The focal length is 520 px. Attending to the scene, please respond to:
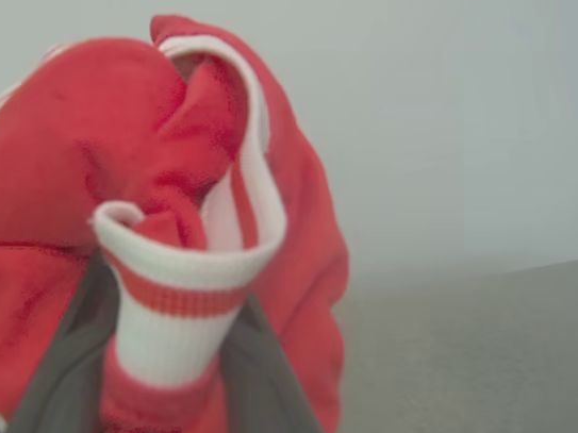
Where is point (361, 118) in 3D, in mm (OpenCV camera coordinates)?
(75, -105, 584)

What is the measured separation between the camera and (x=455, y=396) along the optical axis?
0.42 metres

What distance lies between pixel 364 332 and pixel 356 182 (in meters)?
0.20

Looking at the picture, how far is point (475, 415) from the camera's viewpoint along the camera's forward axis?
40.9 centimetres

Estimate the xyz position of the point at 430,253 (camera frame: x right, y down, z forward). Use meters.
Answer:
(0.179, 0.048, 0.726)

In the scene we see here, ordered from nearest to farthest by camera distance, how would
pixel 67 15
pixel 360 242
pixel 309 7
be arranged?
pixel 67 15 → pixel 309 7 → pixel 360 242

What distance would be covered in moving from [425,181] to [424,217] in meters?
0.05

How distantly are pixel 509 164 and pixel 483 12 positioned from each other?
0.661ft

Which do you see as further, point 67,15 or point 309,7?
point 309,7

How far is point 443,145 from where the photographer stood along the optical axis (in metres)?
0.65

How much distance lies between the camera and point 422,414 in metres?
0.40

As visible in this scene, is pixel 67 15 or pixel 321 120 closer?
pixel 67 15

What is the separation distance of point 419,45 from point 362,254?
9.89 inches

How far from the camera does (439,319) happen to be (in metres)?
0.52

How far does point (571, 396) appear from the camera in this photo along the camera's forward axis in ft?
1.47

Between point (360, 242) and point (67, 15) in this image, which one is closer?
point (67, 15)

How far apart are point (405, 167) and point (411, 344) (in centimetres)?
23.5

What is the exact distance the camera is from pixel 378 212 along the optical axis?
2.152 feet

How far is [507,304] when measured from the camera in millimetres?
562

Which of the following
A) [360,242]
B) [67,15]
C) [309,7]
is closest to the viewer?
[67,15]

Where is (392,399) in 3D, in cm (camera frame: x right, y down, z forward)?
(7.5, 13.6, 40.9)

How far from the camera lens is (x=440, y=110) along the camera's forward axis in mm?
622

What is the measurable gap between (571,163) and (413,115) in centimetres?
27.0
